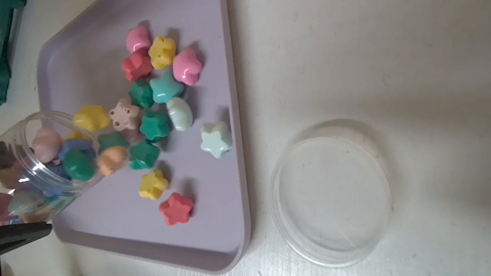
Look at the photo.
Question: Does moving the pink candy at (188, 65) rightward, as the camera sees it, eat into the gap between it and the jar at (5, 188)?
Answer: no

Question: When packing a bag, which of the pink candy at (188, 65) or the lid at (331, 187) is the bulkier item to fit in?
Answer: the lid

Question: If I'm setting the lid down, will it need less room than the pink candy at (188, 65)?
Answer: no

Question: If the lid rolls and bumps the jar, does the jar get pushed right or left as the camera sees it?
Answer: left

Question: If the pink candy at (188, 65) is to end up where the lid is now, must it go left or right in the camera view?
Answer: right

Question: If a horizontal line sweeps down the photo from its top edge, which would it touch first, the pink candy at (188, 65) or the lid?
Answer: the pink candy

